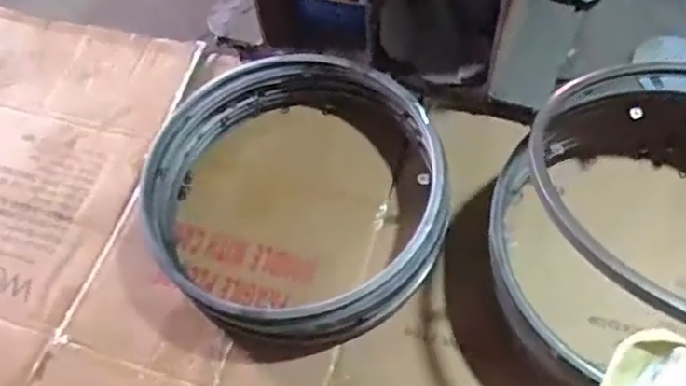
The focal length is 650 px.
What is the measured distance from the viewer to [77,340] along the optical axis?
2.883 ft

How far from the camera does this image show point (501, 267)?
74.1 cm

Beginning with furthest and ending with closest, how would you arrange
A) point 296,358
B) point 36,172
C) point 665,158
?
point 36,172 → point 665,158 → point 296,358

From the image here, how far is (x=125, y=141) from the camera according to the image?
1.022 m

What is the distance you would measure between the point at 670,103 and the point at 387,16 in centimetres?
41.1

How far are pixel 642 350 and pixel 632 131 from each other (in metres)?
0.489

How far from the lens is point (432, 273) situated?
0.859 meters

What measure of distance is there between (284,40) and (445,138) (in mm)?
309

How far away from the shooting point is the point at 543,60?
3.532 feet

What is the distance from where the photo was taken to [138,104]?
3.516ft

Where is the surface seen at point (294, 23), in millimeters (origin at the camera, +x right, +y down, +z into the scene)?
(-77, -272, 1046)

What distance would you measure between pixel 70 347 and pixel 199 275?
19.8 cm

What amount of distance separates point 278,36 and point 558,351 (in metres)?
0.649

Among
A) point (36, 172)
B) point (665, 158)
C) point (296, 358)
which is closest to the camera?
point (296, 358)

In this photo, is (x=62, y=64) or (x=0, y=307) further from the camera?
(x=62, y=64)

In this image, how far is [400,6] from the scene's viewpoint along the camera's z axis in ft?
3.175

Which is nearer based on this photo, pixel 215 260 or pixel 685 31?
pixel 215 260

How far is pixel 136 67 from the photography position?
3.622 feet

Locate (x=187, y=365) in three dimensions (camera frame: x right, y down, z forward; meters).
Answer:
(-0.199, 0.220, 0.835)

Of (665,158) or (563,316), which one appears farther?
(665,158)

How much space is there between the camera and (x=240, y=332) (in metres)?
0.829

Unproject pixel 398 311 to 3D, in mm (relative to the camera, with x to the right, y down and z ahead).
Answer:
(72, 154, 847)

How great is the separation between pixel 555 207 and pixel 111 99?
2.507 feet
